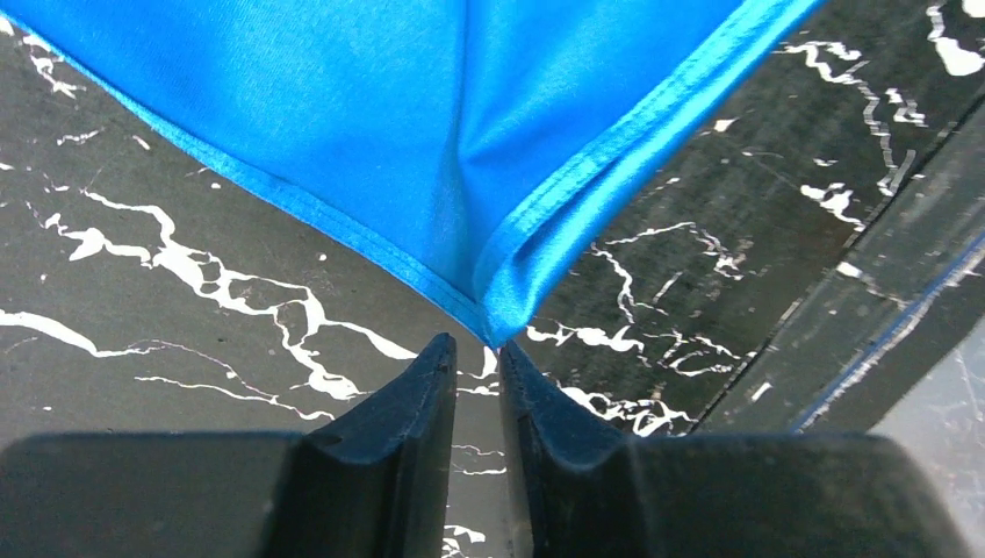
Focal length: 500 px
Question: Work out how far left or right the cloth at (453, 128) is from the claw.
Answer: Left 0.7 cm

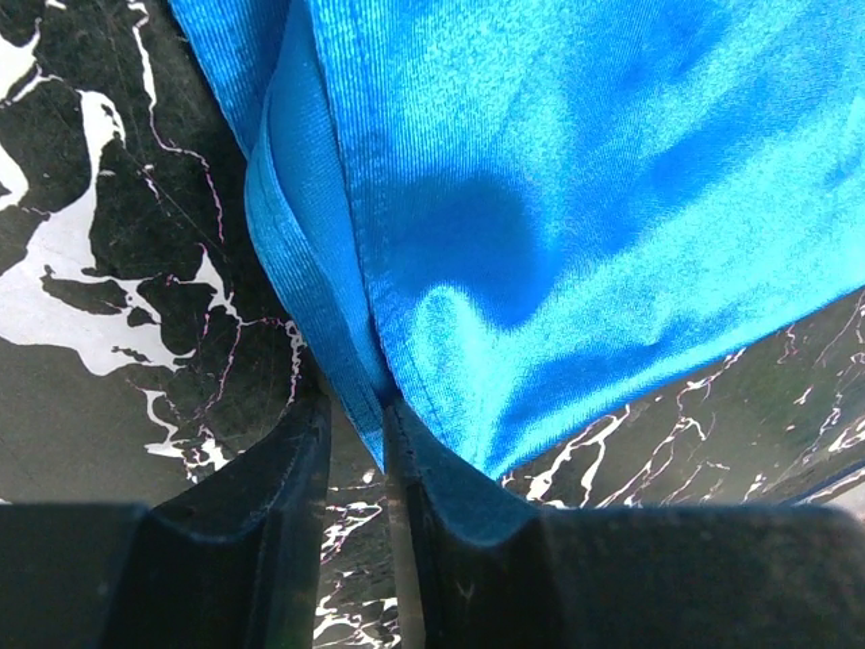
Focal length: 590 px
Question: Work out how far left or right the cloth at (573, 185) is from the claw.
Answer: Right 4.9 cm

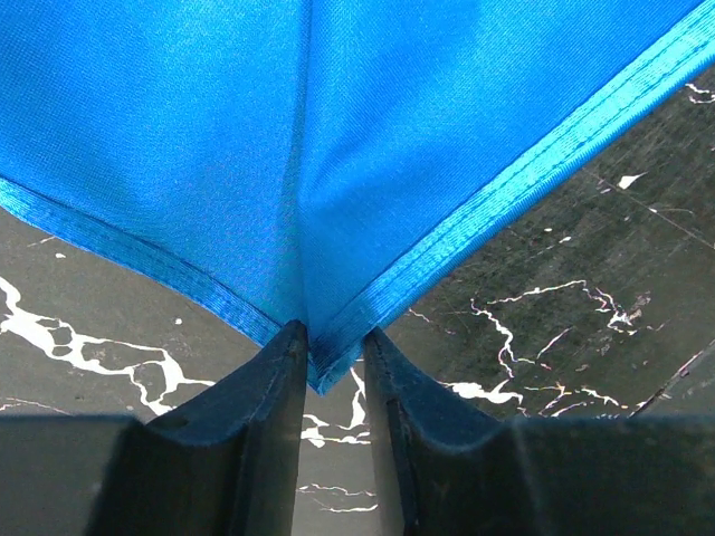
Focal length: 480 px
Question: Work out how far left or right the cloth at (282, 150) is from the claw.
Answer: Left 1.3 cm

